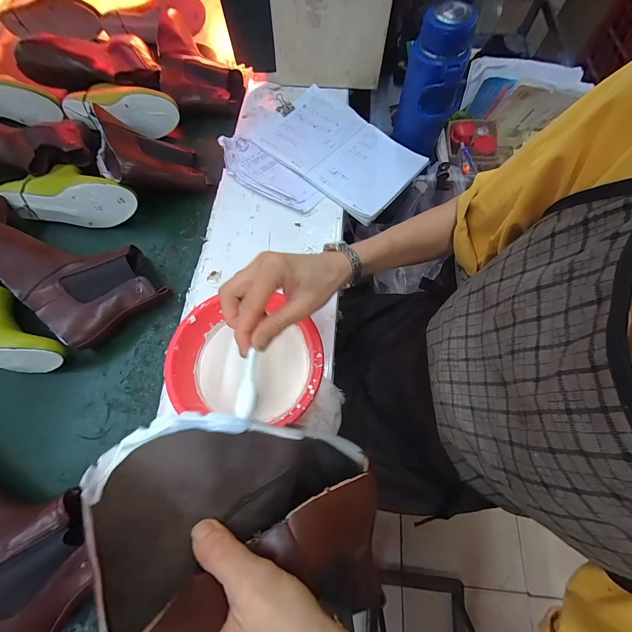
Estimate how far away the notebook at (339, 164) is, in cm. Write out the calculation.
Edges: (268, 120), (387, 207)
Actual span ~ 29.6 cm
Apparent span = sqrt((387 - 268)**2 + (207 - 120)**2) = 147 px
Focal length ~ 280 px
Distance = focal length * actual span / apparent span = 280 * 29.6 / 147 = 56.4 cm
